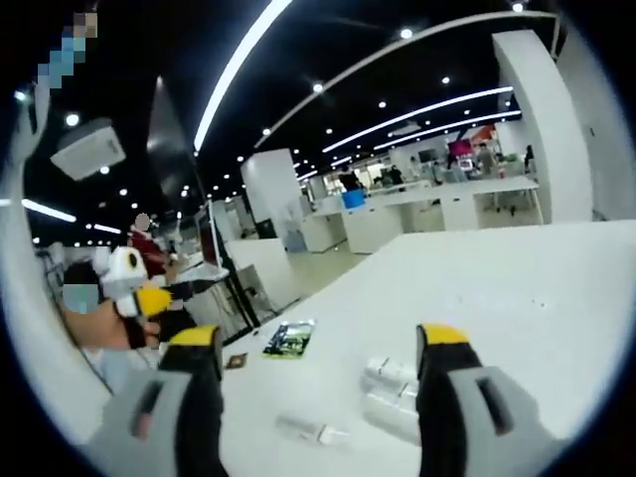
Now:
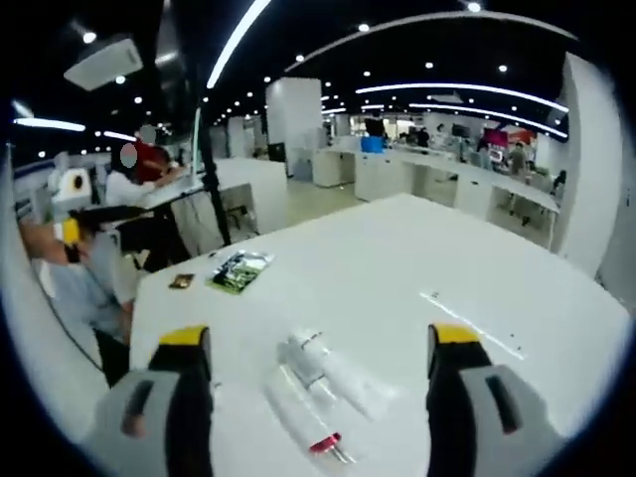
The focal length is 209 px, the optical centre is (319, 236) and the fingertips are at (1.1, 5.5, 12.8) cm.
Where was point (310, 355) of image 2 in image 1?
[389, 375]
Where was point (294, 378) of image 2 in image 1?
[386, 394]
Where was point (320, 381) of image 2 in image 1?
[406, 388]
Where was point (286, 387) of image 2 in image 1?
[381, 405]
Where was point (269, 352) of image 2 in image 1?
[353, 388]
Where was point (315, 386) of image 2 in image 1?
[404, 393]
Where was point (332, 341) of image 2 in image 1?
[400, 359]
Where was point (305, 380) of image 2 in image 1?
[396, 391]
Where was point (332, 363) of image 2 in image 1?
[407, 374]
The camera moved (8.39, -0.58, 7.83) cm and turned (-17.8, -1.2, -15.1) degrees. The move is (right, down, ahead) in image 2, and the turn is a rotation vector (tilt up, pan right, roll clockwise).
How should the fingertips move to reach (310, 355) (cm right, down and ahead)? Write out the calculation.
Same point in image 1: (389, 375)
Lens distortion: too large to triangulate
Depth by eye ≈ 25.2 cm
Right of the camera ≈ -1.2 cm
Down from the camera ≈ 16.3 cm
From the fingertips = (right, down, depth) - fingertips = (-1.2, 16.3, 25.2) - (1.1, 5.5, 12.8) = (-2.3, 10.8, 12.4) cm
Between the fingers? no
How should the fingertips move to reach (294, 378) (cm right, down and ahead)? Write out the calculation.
Same point in image 1: (386, 394)
Lens distortion: too large to triangulate
Depth by eye ≈ 22.9 cm
Right of the camera ≈ -3.3 cm
Down from the camera ≈ 18.9 cm
From the fingertips = (right, down, depth) - fingertips = (-3.3, 18.9, 22.9) - (1.1, 5.5, 12.8) = (-4.4, 13.4, 10.1) cm
Between the fingers? no
